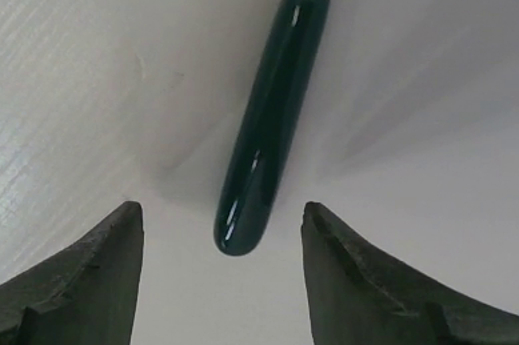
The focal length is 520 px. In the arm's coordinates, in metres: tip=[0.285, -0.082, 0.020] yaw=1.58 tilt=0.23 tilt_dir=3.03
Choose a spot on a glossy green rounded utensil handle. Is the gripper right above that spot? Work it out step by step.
Glossy green rounded utensil handle: at (270, 121)
Where the gripper would land: (221, 204)
Error right in the image ~ 0.012 m
Error up in the image ~ 0.029 m
Image right, in the arm's axes = (cos(yaw), sin(yaw)) = (cos(1.58), sin(1.58)) = (-0.009, 1.000)
Image up, in the arm's axes = (-sin(yaw), cos(yaw)) = (-1.000, -0.009)
Move = error right * image right + error up * image up = 0.012 * (-0.009, 1.000) + 0.029 * (-1.000, -0.009) = (-0.029, 0.012) m
Goal = tip + move = (0.285, -0.082) + (-0.029, 0.012) = (0.256, -0.070) m
Length of the move = sqrt((-0.029)**2 + 0.012**2) = 0.031 m
Lined up (within 0.02 m)? 0.031 >= 0.02, so no
